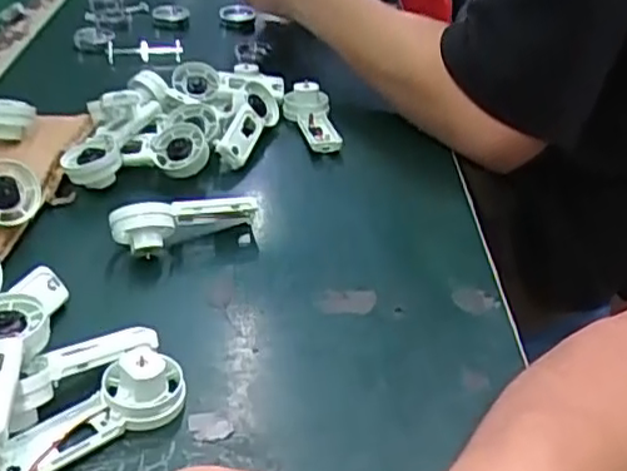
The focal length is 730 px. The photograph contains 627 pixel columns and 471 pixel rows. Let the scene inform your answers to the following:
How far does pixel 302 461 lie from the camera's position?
0.34 meters

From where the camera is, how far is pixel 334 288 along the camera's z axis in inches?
17.31

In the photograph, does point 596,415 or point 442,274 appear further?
point 442,274

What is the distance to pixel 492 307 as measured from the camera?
0.43m

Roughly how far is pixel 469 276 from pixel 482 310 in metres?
0.03

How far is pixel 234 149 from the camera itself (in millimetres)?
531

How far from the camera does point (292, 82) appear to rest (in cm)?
61.6

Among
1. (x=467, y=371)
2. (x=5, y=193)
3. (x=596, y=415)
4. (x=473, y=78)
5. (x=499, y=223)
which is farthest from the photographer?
(x=499, y=223)

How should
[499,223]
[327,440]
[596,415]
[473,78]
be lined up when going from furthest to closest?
[499,223], [473,78], [327,440], [596,415]

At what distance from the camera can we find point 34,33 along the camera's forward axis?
2.368ft

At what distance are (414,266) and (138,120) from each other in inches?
8.89

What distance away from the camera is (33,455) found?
331mm

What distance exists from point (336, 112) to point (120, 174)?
0.19 m

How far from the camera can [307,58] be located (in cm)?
61.8

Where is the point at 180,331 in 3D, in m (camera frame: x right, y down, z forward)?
(-0.072, 0.052, 0.402)

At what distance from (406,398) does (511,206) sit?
35.7cm

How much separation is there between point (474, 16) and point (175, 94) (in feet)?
0.78

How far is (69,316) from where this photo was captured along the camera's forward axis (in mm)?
420

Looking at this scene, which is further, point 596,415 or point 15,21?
point 15,21

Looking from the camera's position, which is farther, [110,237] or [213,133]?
[213,133]

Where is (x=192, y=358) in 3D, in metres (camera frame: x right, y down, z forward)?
(-0.063, 0.064, 0.384)

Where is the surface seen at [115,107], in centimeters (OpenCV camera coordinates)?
(-13.7, -8.9, 50.9)

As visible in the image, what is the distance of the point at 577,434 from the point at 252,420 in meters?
0.17
